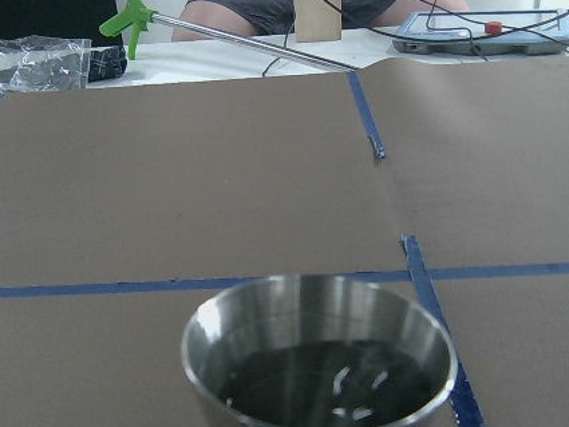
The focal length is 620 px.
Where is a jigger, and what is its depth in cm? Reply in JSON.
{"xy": [320, 374], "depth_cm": 18.5}
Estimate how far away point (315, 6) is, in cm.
123.1
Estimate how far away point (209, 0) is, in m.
1.439
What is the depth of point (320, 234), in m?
0.384
